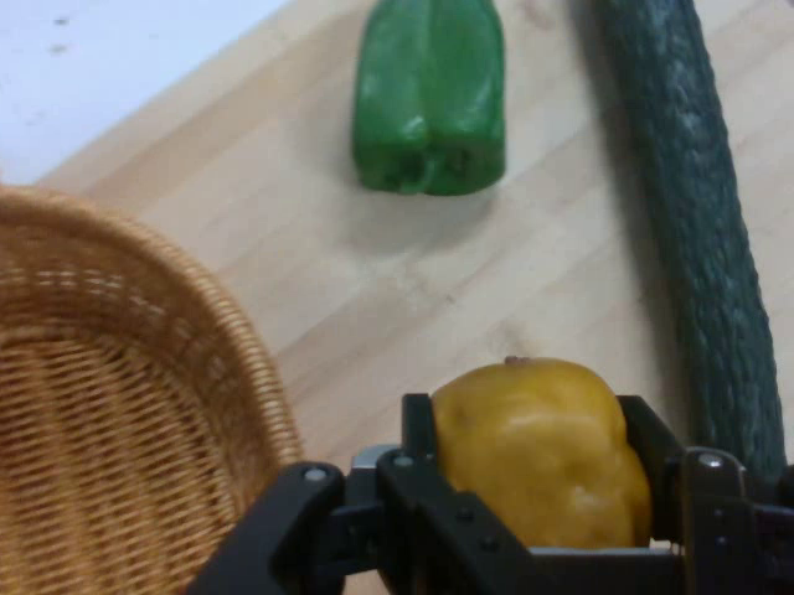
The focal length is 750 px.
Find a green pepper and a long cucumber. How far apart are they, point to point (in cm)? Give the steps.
Green pepper: pixel (428, 92), depth ~ 28.5 cm
Long cucumber: pixel (700, 237), depth ~ 30.9 cm
Gap across the image ~ 12.4 cm
Depth gap = 30.9 - 28.5 = 2.4 cm
Distance = sqrt(gap across the image**2 + depth gap**2) = sqrt(12.4**2 + 2.4**2) = 12.6 cm
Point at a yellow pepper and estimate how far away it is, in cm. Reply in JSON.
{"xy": [540, 446], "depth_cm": 14.6}
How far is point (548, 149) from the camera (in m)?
0.347
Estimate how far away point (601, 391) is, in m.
0.160
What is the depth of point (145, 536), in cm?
31.5
